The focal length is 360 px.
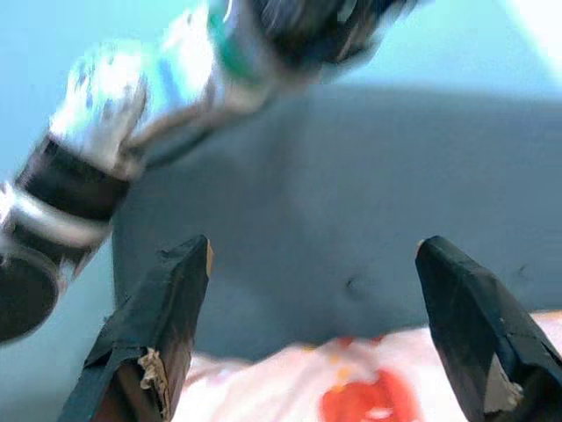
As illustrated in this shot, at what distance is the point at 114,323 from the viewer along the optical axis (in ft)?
0.236

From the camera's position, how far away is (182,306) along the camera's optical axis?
0.265ft

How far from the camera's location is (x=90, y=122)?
0.649 ft

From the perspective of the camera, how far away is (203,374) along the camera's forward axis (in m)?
0.310

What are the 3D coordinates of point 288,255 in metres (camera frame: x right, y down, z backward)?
(0.007, 0.044, -0.341)

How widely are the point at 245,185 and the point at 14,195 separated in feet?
0.560

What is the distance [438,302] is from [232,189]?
0.246 m

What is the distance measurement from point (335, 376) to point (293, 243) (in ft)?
0.399

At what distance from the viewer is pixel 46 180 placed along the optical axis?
202 mm

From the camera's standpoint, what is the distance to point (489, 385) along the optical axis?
7.1cm

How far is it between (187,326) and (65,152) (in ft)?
0.542

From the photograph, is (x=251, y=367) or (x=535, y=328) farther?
(x=251, y=367)

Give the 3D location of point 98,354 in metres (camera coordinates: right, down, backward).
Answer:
(-0.033, 0.027, -0.065)

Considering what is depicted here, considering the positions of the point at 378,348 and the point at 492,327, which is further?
the point at 378,348

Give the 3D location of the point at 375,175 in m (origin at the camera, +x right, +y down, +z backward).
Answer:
(0.096, -0.034, -0.361)

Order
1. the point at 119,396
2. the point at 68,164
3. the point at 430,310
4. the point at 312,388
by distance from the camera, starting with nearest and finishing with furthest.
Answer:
the point at 119,396
the point at 430,310
the point at 68,164
the point at 312,388

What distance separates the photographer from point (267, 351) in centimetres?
34.4

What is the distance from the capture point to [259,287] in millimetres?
337

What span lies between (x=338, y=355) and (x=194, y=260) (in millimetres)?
279

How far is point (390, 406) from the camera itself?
281 mm

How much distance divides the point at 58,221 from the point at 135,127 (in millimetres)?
71

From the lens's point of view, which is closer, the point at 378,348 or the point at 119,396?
the point at 119,396

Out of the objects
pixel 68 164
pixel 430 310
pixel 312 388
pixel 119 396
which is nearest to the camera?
pixel 119 396
